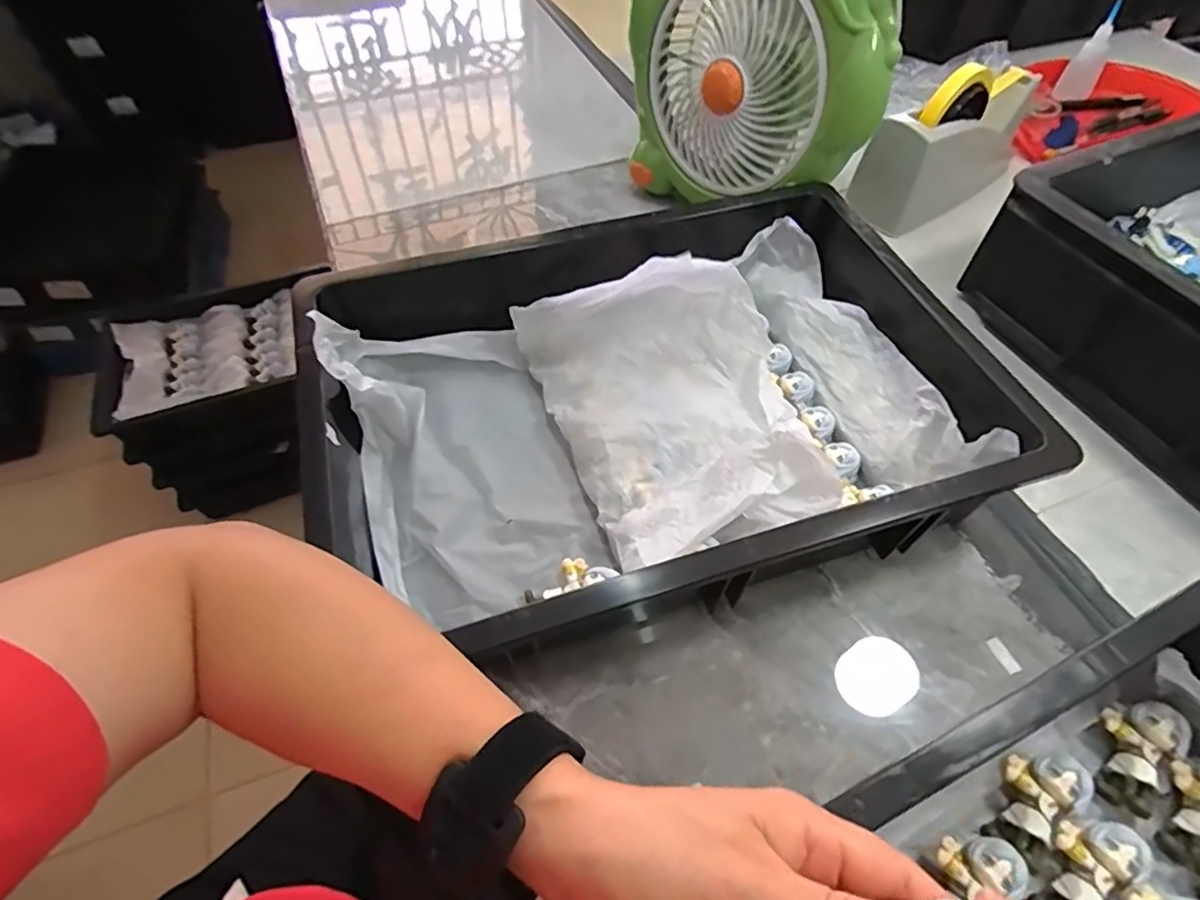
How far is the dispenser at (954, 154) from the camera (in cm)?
63.4
